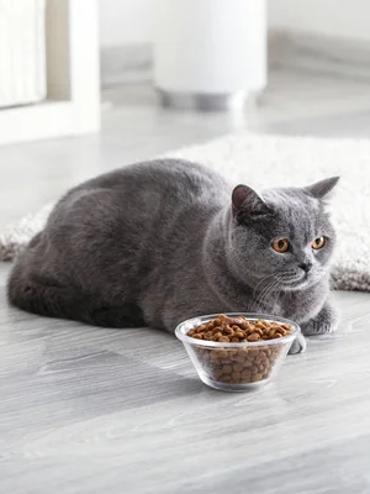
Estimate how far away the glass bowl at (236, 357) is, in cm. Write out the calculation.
Endpoints: (175, 335), (297, 335)
Physical size ≈ 12.1 cm
Apparent size = 297 - 175 = 122 px
Focal length ≈ 1810 px
Depth = focal length · physical size / apparent size = 1810 · 12.1 / 122 = 179.5 cm
